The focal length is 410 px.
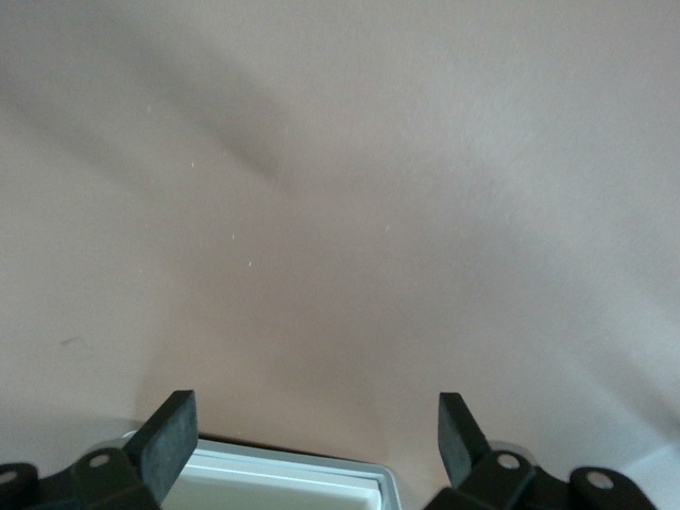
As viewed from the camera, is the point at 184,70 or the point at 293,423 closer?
the point at 184,70

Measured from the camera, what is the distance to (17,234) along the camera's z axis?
0.297m

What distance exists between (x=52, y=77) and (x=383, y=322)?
0.948ft

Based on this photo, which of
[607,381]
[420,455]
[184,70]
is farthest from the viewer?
[420,455]

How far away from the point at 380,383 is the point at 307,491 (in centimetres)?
15.4

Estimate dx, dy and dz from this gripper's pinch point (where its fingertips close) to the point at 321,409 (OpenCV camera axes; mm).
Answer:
(-11, 86, 242)

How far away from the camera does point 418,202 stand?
0.303m

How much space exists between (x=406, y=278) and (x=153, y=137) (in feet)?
0.693

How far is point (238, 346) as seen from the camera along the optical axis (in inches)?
14.18

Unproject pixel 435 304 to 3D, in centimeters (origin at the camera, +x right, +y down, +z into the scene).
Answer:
(7.8, 3.8, 35.0)

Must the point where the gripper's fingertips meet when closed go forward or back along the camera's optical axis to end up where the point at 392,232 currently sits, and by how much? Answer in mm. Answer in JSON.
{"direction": "forward", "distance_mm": 150}

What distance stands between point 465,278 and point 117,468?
0.939ft

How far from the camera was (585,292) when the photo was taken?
1.162ft

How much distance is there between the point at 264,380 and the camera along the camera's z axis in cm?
38.2

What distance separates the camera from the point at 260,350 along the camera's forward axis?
0.364 m

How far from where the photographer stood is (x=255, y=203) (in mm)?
296

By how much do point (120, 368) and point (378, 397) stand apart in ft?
0.786

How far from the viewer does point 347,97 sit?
26.5cm

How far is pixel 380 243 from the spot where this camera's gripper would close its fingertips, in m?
0.176

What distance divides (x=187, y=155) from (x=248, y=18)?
3.70 inches

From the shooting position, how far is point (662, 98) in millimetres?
276

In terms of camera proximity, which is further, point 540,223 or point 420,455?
point 420,455

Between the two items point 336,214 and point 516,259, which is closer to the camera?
point 336,214

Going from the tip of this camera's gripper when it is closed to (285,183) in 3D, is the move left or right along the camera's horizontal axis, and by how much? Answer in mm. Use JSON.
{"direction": "left", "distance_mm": 31}

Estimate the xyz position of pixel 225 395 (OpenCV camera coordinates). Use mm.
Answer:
(-111, 129, 389)

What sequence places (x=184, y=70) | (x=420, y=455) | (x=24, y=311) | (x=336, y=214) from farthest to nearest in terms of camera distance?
(x=420, y=455) → (x=24, y=311) → (x=336, y=214) → (x=184, y=70)

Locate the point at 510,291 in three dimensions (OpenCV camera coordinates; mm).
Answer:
(142, 27, 349)
